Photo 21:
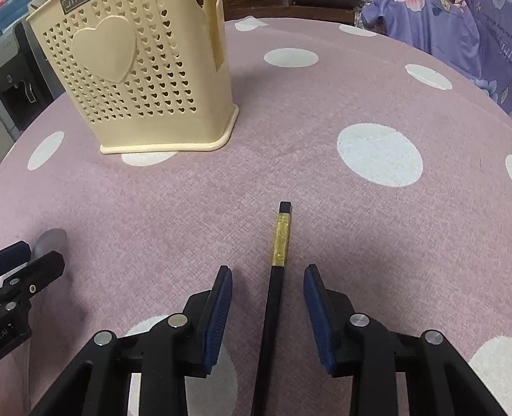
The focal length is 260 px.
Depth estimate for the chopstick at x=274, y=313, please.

The chopstick at x=274, y=313 sits about 119 millimetres away.

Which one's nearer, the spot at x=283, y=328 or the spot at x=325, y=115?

The spot at x=283, y=328, by the look of it.

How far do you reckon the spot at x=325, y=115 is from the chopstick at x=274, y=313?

Around 165 millimetres.

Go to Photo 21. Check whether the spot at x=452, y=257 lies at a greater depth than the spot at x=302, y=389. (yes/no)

yes

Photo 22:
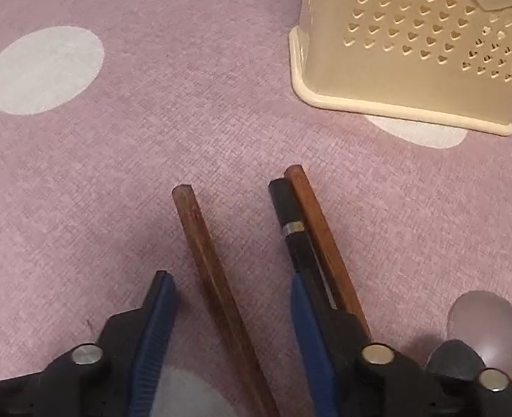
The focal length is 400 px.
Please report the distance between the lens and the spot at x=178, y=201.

The spot at x=178, y=201 sits about 146 millimetres away.

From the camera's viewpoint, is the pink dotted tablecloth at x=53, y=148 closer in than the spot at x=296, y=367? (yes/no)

no

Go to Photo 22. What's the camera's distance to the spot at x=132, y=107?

Looks like 166 millimetres.

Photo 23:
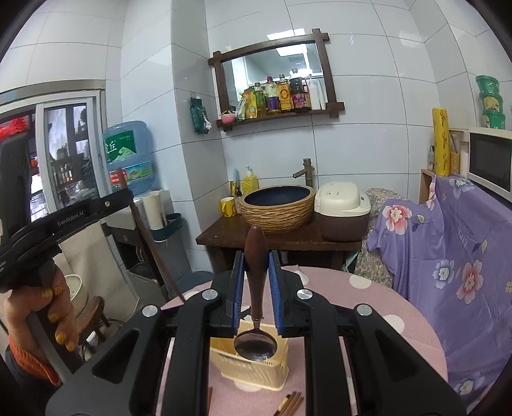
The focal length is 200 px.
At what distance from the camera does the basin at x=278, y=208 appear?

Depth: 817 millimetres.

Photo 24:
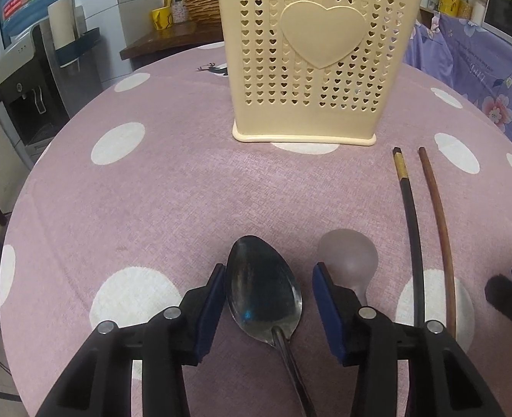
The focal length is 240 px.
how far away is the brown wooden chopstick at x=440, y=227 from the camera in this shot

136 millimetres, roughly.

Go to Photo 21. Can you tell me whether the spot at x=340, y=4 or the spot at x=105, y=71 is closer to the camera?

That's the spot at x=105, y=71.

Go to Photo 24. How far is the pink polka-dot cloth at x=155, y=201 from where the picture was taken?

About 164 millimetres from the camera.

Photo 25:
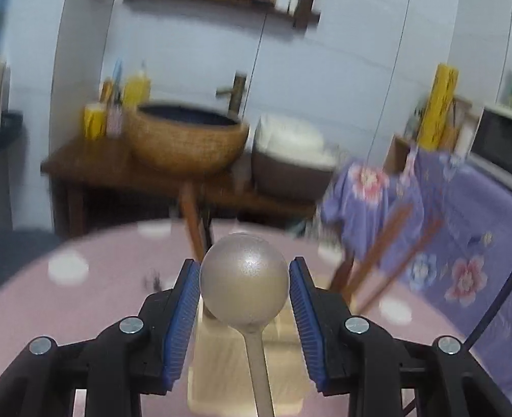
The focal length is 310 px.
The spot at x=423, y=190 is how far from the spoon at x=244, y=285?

Close to 1147 millimetres.

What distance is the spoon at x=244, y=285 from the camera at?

That's 121 millimetres.

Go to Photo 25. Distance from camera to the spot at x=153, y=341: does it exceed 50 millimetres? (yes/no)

yes

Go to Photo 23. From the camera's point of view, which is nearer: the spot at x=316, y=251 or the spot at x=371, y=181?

The closer one is the spot at x=316, y=251.

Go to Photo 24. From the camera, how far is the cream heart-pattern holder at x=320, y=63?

Roughly 136 millimetres from the viewpoint.

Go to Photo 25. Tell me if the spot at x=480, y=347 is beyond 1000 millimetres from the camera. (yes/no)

no

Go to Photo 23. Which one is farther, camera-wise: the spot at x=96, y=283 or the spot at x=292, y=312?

The farther one is the spot at x=96, y=283.

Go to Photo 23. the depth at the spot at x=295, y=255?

I'd estimate 908 millimetres.

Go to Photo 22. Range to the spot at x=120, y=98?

It's about 168 millimetres away.

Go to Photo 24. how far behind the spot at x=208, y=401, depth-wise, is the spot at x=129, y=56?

Depth difference is 498 millimetres.

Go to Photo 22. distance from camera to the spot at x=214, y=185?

Looks like 152 millimetres.

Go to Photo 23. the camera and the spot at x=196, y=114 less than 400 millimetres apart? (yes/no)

no

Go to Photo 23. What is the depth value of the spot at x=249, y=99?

Estimated at 1013 millimetres.

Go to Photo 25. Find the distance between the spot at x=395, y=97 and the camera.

1234 millimetres or so.

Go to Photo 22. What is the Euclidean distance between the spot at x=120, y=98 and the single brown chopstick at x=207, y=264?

The distance is about 89 millimetres.

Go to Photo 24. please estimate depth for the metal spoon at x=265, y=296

Depth: 104 millimetres.

